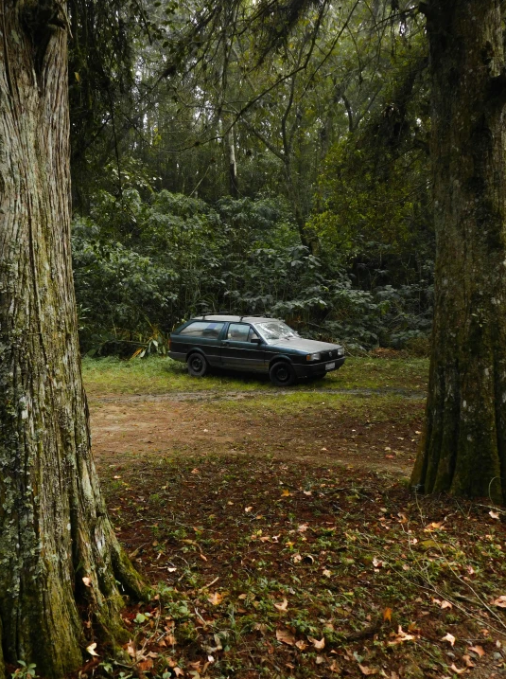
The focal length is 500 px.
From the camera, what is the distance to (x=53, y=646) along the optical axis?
7.93 ft

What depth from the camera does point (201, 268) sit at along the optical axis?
68.9 feet

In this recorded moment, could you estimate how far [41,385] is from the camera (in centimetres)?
260

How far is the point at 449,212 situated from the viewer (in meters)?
5.07

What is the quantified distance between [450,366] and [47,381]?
12.6 feet

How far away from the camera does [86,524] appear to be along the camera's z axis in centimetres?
277

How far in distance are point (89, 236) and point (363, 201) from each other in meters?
11.6

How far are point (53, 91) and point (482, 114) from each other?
398 centimetres

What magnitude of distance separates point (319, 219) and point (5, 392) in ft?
34.2

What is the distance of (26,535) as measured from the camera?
8.02 ft

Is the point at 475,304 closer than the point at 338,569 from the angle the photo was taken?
No

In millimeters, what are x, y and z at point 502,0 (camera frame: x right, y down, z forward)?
(3300, -4476, 6588)

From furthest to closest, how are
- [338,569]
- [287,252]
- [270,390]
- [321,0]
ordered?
1. [287,252]
2. [270,390]
3. [321,0]
4. [338,569]

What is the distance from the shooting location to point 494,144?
489cm

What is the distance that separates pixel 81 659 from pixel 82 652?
0.04m

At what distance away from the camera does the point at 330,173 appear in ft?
36.8

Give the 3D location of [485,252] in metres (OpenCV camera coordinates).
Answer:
(2.27, -0.85, 4.86)

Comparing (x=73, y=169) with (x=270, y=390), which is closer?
(x=73, y=169)

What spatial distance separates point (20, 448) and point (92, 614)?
973 mm

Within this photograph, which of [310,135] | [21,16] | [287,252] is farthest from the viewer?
[310,135]

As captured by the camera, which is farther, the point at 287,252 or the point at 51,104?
the point at 287,252

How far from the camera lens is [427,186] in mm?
11215

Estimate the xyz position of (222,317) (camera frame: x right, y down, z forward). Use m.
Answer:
(-0.87, -0.63, 14.40)
